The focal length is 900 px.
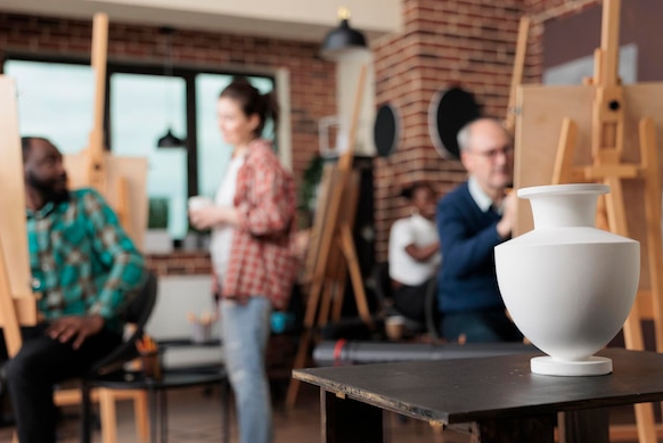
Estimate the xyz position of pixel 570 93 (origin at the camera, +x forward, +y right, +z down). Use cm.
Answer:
(260, 69, -37)

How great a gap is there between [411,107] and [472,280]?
11.1 ft

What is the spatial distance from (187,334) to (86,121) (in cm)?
186

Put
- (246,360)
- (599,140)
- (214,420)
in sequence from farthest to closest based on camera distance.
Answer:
(214,420), (246,360), (599,140)

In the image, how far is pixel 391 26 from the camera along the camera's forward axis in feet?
21.0

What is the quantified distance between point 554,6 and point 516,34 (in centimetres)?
41

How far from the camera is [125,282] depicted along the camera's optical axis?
114 inches

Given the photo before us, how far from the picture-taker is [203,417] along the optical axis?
5.28 m

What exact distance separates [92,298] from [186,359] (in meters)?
4.12

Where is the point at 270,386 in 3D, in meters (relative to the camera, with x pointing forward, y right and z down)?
(5.99, -0.41, 1.11)

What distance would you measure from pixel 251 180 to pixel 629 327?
145 centimetres

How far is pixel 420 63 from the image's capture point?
6.31m

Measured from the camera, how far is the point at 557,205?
4.50ft

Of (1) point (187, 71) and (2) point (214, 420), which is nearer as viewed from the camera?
(2) point (214, 420)

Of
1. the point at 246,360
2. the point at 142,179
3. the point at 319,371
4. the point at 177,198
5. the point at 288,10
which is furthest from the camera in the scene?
the point at 177,198

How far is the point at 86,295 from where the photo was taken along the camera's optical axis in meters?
2.97

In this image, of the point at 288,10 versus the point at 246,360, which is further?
the point at 288,10

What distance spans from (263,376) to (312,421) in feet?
5.67

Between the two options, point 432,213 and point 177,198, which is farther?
point 177,198

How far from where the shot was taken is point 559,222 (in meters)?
1.37

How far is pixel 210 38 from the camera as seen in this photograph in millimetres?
7338

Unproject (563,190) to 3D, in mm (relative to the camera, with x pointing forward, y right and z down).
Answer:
(1355, 351, -47)

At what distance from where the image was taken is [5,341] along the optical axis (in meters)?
2.86
